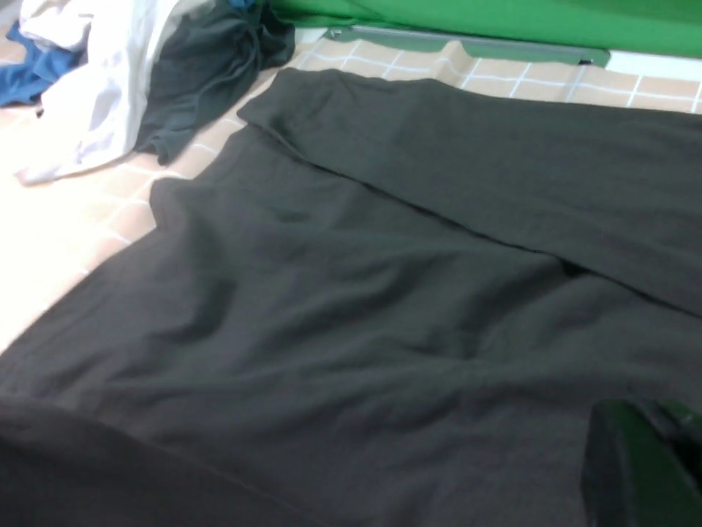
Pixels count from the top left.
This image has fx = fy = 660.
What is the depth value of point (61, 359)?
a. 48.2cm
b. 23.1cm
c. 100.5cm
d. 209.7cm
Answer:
a
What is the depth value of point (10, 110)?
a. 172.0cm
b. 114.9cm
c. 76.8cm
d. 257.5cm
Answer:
c
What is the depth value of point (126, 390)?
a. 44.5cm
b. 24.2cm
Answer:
a
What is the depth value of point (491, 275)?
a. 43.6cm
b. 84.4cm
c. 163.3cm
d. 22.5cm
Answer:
a
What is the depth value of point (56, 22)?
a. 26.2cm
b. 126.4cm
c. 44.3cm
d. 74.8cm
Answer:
d
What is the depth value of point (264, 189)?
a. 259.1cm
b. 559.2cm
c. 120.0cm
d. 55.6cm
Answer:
d
